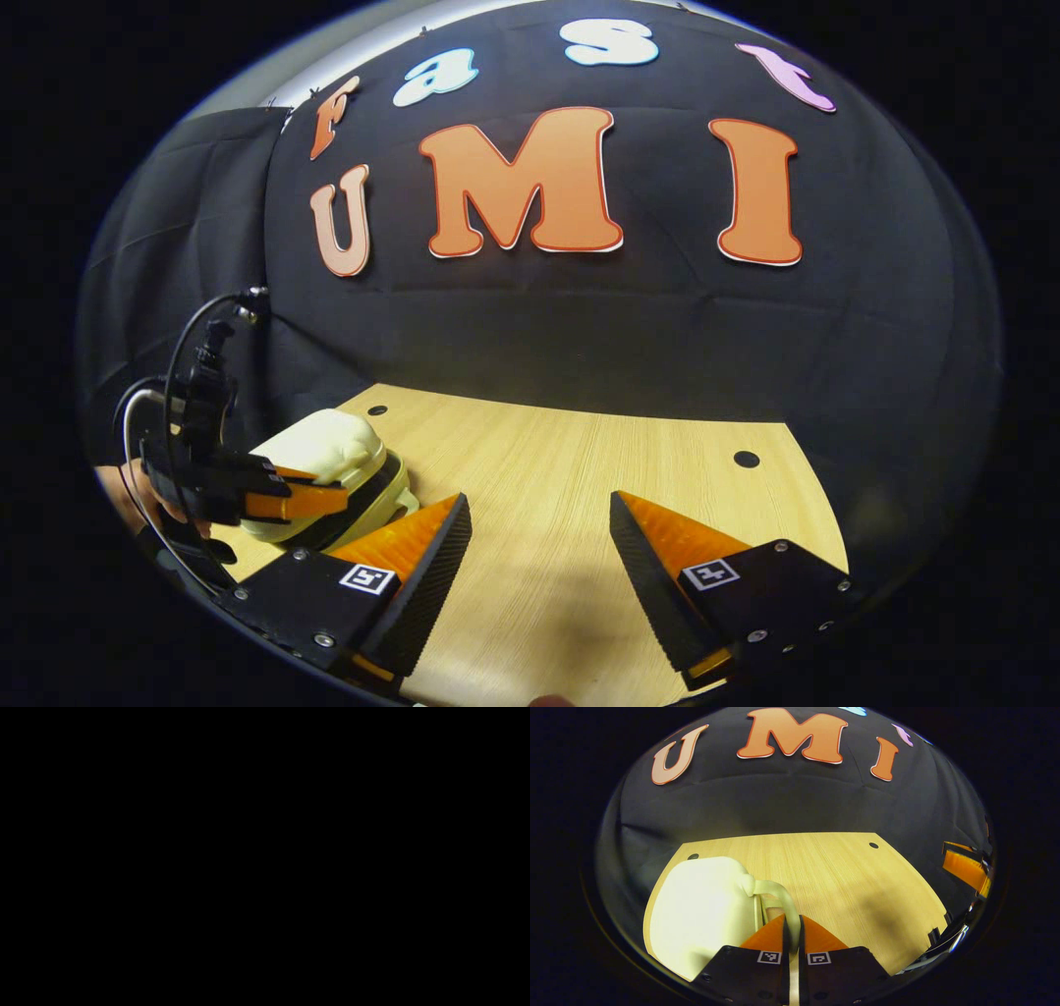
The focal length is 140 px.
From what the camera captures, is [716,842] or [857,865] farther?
[716,842]

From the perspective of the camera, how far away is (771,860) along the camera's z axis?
19.78 inches

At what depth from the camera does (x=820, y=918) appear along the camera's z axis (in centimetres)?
31.9

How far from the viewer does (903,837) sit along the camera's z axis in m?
0.768

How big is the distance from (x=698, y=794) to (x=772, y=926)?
574 mm

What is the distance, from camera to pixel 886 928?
0.266 meters

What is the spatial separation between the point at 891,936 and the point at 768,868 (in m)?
0.490

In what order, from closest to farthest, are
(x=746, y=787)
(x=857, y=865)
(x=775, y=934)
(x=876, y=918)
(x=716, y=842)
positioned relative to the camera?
1. (x=775, y=934)
2. (x=876, y=918)
3. (x=746, y=787)
4. (x=857, y=865)
5. (x=716, y=842)

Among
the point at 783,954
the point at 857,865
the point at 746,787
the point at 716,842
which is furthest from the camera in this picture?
the point at 716,842

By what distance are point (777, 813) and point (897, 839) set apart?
899mm

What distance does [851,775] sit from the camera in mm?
410

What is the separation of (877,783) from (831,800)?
0.258m

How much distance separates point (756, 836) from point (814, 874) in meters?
0.355

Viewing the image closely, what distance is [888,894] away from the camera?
36.7cm

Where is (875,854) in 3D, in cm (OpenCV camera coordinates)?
(37.6, -1.9, 53.3)

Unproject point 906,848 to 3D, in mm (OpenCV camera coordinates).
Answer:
(1011, -109, 880)

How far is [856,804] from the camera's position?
0.528 metres

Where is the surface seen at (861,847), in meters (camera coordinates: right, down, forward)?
(0.320, -0.062, 0.575)

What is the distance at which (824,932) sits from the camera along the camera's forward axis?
100 mm

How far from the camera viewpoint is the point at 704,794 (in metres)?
0.372

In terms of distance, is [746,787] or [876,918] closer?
[876,918]

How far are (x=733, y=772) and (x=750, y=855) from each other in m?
0.382
